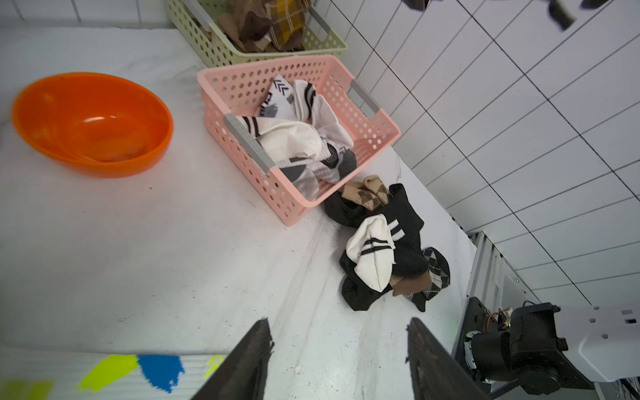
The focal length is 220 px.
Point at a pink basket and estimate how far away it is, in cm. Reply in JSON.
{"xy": [234, 85], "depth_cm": 32.0}
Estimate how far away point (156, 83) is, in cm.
32.8
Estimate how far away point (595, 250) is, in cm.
46.2
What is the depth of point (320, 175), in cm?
38.2
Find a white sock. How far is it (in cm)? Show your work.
Pixel: (370, 245)
Endpoints: (353, 261), (394, 248)
Span in pixels = sqrt((394 - 353)^2 + (261 - 248)^2) = 43 px
Real span ≈ 6.4 cm
Distance = focal length * real span / span in pixels = 220 * 6.4 / 43 = 32.7 cm
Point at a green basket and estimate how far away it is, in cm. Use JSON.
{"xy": [218, 53], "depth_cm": 35.3}
